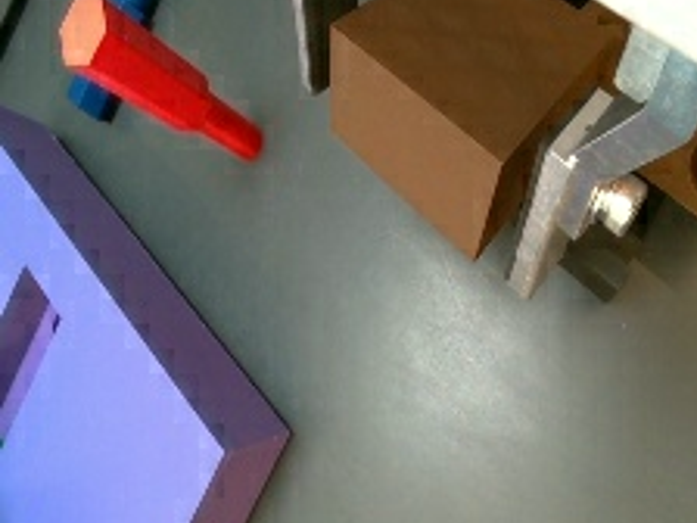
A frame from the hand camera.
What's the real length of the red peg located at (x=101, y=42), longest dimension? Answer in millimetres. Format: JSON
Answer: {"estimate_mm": 96}
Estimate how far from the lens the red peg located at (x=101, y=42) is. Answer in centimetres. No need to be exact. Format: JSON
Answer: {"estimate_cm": 17}
